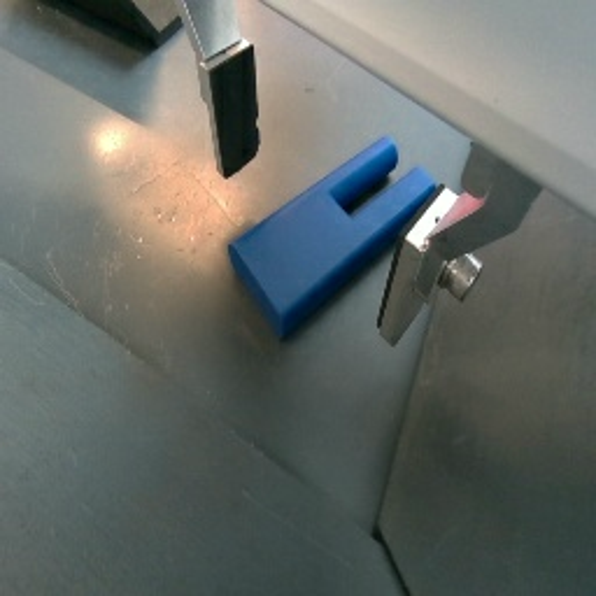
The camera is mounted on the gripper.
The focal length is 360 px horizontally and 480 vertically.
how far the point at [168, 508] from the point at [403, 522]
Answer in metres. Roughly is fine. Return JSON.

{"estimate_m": 0.07}

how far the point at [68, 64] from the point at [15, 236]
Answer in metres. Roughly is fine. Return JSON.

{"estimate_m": 0.11}

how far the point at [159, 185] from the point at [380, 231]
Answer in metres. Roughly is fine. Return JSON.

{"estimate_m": 0.11}

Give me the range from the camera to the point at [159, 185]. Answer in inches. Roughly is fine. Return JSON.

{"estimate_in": 7}

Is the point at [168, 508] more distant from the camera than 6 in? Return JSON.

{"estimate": false}

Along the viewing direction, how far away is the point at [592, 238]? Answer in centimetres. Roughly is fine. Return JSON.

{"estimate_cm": 12}

